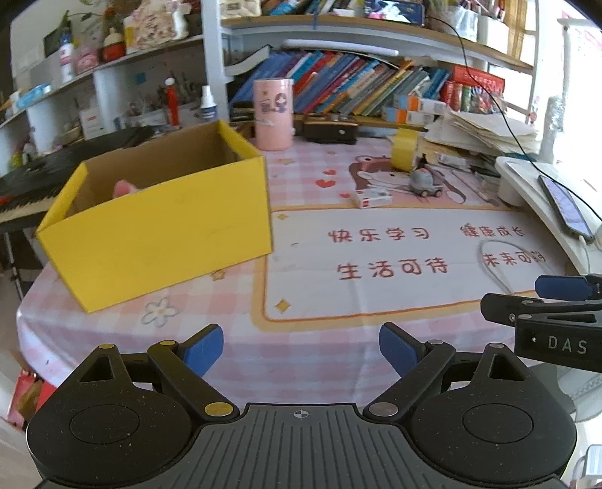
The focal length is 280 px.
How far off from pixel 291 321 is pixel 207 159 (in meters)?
0.308

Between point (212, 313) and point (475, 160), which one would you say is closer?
point (212, 313)

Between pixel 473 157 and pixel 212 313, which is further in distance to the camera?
pixel 473 157

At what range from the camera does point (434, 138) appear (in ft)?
2.068

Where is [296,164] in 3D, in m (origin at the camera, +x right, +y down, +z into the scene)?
(-0.012, -0.186, 0.529)

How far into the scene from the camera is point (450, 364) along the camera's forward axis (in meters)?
0.080

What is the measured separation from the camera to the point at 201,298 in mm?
274

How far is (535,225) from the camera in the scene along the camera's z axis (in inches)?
15.07

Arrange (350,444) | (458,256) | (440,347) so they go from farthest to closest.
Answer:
1. (458,256)
2. (440,347)
3. (350,444)

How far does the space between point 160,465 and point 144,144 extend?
435 millimetres

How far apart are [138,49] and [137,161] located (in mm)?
480

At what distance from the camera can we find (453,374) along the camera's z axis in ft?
0.269

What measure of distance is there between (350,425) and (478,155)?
77.6cm

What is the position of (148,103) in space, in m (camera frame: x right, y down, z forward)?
(-0.520, -0.524, 0.733)

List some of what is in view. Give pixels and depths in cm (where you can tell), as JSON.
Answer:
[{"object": "keyboard", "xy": [22, 188]}, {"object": "yellow cardboard box", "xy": [161, 233], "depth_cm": 24.3}]

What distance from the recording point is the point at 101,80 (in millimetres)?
574

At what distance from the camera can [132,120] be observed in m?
0.728

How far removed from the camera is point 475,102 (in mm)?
626
